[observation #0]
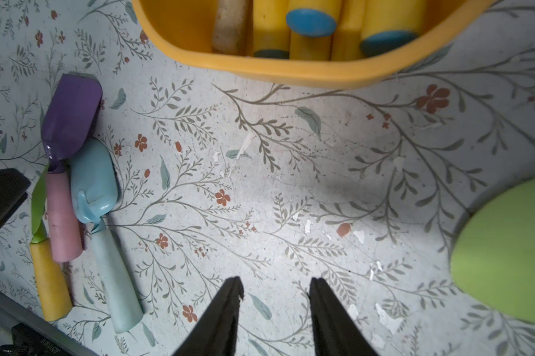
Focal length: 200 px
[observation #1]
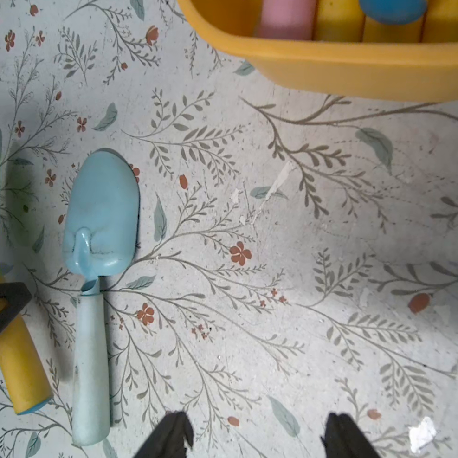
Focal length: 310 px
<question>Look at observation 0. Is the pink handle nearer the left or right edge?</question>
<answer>left</answer>
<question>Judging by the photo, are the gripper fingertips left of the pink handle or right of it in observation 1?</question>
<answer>left</answer>
